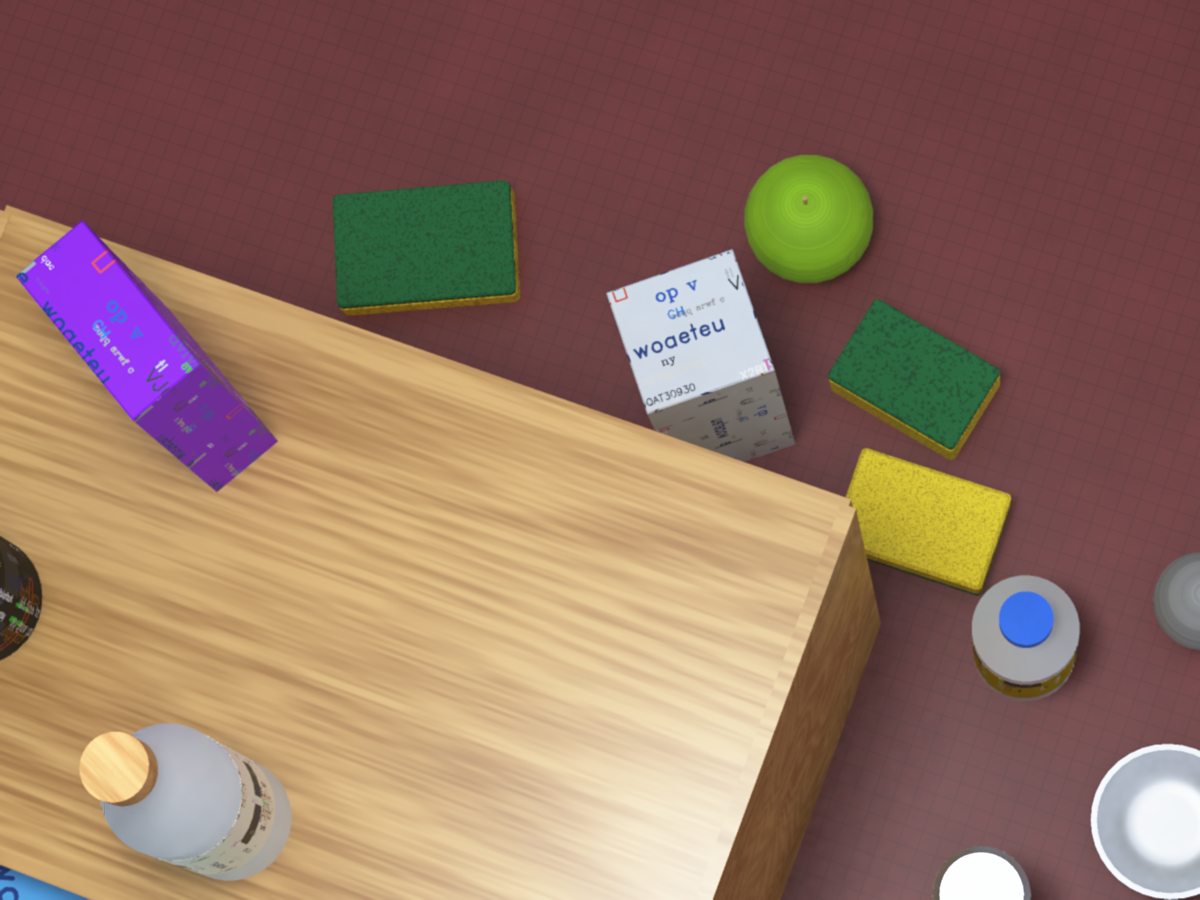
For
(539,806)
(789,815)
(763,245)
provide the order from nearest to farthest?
(539,806), (789,815), (763,245)

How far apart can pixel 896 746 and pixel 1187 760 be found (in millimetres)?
169

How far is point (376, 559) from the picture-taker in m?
1.715

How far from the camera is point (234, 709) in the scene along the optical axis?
170.8 centimetres

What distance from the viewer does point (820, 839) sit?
2037 millimetres

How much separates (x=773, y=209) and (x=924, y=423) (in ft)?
0.506

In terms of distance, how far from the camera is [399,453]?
1.725 m

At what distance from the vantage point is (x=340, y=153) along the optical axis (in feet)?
7.067

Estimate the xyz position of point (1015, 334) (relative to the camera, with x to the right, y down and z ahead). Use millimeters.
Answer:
(249, -69, 2084)

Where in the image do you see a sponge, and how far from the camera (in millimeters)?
(927, 520), 2042 millimeters

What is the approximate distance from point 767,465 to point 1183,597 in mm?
264

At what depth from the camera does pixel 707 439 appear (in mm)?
1997

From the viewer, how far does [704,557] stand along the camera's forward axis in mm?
1697

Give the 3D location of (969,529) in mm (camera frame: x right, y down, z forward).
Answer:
(217, 47, 2038)

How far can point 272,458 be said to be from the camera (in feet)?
5.681

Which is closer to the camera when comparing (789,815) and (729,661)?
(729,661)

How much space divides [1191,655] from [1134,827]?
0.107 m

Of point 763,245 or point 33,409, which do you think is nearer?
point 33,409
